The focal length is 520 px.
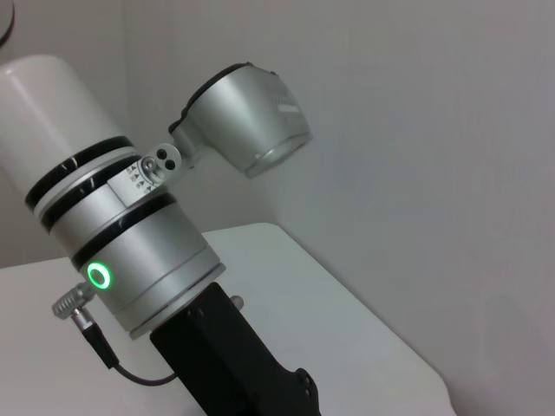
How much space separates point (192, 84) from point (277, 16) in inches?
13.61

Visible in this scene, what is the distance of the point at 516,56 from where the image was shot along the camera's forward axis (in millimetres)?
434

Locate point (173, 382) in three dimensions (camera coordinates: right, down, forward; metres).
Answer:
(-0.108, 0.170, 0.516)

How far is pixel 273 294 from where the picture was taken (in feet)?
2.175

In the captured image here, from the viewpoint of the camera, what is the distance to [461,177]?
0.498 m

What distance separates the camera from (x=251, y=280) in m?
0.689

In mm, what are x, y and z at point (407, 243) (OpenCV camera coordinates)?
(135, 37, 575)

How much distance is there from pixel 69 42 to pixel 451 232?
1072 mm

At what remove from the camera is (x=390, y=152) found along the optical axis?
0.575 metres

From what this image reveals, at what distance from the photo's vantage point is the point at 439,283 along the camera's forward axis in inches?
21.35

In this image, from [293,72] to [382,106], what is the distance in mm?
183

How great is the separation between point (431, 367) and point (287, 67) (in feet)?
1.400

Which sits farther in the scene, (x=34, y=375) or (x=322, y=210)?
(x=322, y=210)

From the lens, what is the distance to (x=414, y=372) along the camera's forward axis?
552 mm

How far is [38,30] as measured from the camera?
121.0 centimetres

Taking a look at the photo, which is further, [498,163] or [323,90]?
[323,90]

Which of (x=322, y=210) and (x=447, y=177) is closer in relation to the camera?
(x=447, y=177)

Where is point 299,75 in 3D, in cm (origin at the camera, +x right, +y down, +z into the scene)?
(2.2, -17.8, 70.2)

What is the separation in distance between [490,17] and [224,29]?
52.2 centimetres

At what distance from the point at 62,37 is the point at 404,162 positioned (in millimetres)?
995

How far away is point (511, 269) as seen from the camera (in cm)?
46.6
